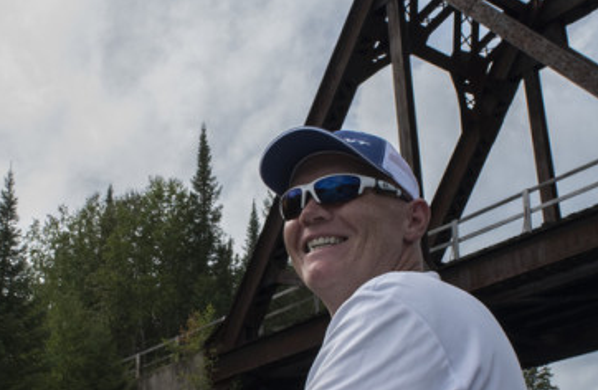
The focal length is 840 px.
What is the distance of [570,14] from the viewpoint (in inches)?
813

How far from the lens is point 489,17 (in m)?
16.1

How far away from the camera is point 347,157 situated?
2.34m

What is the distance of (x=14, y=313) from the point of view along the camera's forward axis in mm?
21712

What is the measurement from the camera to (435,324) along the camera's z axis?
1.67 metres

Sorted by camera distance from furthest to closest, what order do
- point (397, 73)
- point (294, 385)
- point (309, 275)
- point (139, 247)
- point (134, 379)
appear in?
point (139, 247), point (134, 379), point (294, 385), point (397, 73), point (309, 275)

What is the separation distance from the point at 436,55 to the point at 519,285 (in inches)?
262

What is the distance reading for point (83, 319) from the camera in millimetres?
43718

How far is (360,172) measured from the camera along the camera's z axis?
2302 millimetres

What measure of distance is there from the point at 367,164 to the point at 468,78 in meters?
18.6

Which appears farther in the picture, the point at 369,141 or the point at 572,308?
the point at 572,308

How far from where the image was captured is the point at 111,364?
3000 cm

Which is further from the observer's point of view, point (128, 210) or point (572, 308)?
point (128, 210)

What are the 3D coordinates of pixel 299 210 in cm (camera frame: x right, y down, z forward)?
(0, 4, 233)

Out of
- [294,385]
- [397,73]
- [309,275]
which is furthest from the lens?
[294,385]

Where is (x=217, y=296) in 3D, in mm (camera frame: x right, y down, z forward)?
(-5448, 6773, 55709)

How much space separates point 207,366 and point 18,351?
16.6ft

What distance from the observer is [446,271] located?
16.6 m

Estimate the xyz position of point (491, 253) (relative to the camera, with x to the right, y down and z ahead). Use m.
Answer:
(3.48, 1.10, 15.96)

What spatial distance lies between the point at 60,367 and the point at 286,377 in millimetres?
11316

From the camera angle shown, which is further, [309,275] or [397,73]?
[397,73]

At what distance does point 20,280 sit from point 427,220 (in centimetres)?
2162

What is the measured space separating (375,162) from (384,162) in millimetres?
21
